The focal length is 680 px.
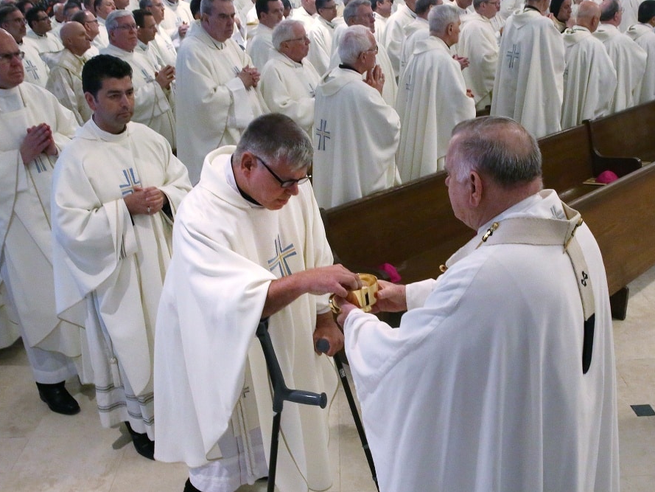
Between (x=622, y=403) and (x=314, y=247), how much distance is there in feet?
6.64

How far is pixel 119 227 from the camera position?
3.04m

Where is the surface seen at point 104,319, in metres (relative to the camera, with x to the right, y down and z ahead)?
(-1.00, 0.33, 3.16)

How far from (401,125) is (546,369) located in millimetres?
4198

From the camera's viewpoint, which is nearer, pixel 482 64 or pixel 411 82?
pixel 411 82

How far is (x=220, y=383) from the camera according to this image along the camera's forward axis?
7.24ft

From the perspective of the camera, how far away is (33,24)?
8.01m

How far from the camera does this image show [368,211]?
3957mm

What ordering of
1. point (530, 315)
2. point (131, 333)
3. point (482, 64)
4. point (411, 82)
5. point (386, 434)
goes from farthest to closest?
1. point (482, 64)
2. point (411, 82)
3. point (131, 333)
4. point (386, 434)
5. point (530, 315)

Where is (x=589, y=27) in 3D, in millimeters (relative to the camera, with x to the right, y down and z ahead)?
(2648, -2202, 6676)

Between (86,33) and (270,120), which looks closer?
(270,120)

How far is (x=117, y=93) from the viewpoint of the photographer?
3.04 meters

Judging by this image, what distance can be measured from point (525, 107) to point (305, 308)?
14.6 feet

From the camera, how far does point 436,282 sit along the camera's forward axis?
1.79 m

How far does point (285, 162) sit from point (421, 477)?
1.00m

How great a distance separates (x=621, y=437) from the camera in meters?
3.30

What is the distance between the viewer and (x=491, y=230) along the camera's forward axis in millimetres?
1670

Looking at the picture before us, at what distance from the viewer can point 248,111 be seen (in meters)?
5.52

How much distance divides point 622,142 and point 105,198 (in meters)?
4.72

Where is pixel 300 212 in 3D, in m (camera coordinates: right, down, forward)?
(-0.10, -0.13, 2.61)

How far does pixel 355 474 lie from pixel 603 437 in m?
1.52

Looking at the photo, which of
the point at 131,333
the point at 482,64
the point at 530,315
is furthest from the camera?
the point at 482,64

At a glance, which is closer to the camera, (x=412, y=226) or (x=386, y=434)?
(x=386, y=434)
